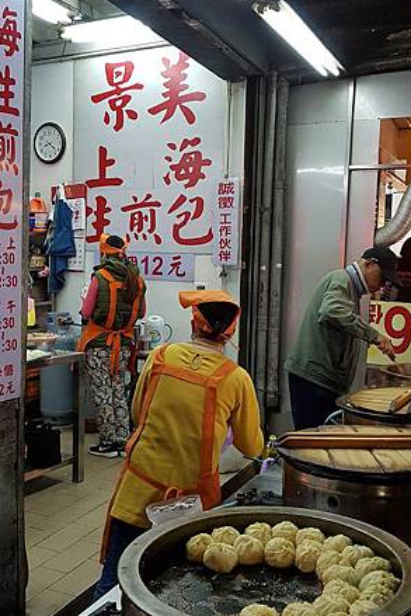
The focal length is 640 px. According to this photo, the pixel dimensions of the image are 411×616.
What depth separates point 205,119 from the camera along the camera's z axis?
268 inches

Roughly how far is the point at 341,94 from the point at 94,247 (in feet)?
10.8

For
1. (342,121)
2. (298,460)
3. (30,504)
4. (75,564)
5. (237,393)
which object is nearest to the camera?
(298,460)

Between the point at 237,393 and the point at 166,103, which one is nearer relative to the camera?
the point at 237,393

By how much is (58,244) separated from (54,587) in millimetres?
4552

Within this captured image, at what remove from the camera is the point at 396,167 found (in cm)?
598

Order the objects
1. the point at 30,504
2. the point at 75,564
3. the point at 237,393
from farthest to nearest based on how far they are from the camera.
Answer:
the point at 30,504
the point at 75,564
the point at 237,393

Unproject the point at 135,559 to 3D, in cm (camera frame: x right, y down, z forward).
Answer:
(-15, 54, 138)

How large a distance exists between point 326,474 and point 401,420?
2.54 ft

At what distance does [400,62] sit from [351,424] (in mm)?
4306

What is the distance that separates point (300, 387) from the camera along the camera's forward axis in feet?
16.7

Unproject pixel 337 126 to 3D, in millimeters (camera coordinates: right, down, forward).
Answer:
(1294, -1779, 6309)

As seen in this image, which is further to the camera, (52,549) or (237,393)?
(52,549)

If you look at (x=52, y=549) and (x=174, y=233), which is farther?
(x=174, y=233)

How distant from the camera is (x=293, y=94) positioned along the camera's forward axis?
6504 mm

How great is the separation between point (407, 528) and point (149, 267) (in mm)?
5609

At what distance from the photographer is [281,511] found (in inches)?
70.9

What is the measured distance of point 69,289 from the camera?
7890 millimetres

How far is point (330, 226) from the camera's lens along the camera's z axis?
252 inches

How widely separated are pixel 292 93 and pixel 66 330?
3.74 metres

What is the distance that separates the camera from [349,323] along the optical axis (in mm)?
4613

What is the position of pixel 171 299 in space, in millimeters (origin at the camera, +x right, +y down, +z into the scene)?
(-381, -95, 7203)

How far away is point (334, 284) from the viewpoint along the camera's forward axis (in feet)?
15.9
